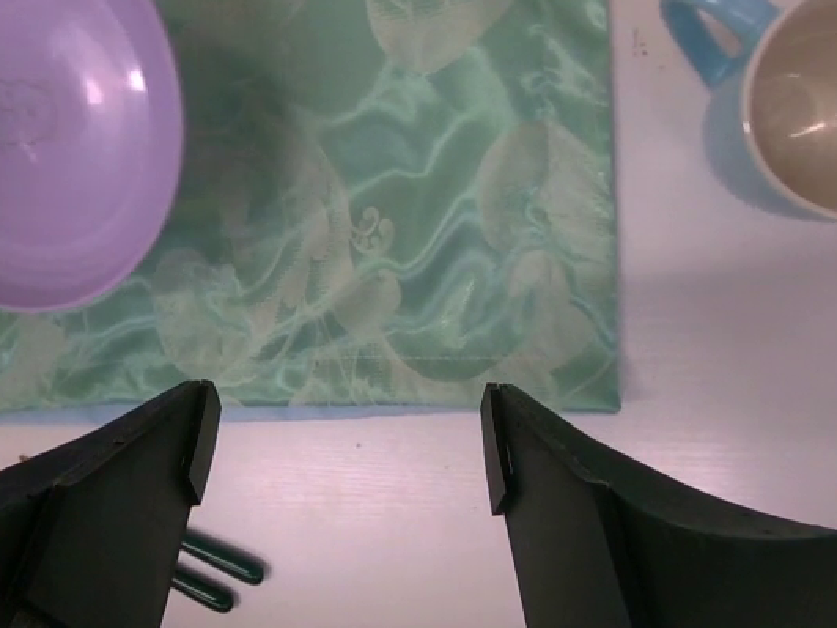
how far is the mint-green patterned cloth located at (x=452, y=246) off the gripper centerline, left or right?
right: 4.8 centimetres
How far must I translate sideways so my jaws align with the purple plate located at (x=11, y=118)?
left: 17.4 centimetres
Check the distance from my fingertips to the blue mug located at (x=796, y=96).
26.8 centimetres
